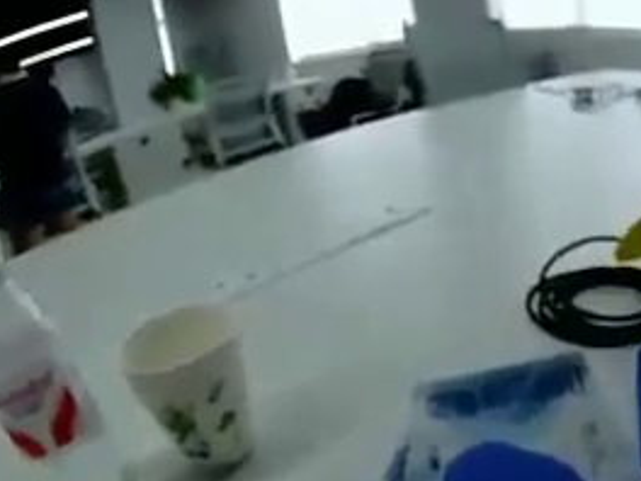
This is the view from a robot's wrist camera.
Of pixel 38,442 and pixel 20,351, pixel 20,351 is higher.
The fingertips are 11 cm off the work surface.
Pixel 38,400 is 10 cm above the work surface.
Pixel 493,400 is 2 cm above the work surface.
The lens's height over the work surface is 21 cm.
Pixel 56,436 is 7 cm above the work surface.
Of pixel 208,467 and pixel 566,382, pixel 566,382 is higher.
